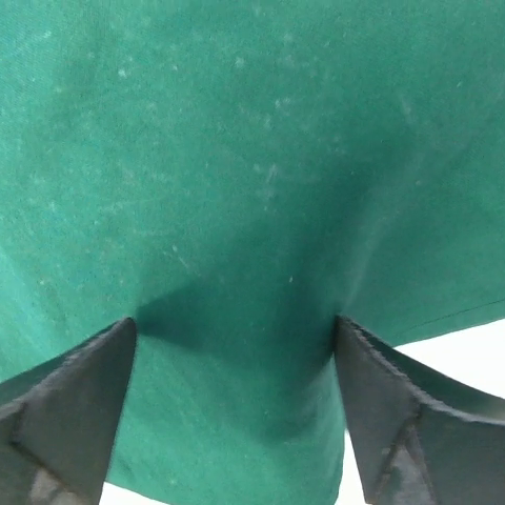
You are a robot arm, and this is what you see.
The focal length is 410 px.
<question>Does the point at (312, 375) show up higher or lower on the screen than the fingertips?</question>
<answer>Lower.</answer>
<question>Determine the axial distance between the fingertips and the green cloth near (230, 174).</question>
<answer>0.6 inches.</answer>
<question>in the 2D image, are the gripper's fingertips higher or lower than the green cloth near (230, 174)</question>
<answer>Lower.</answer>
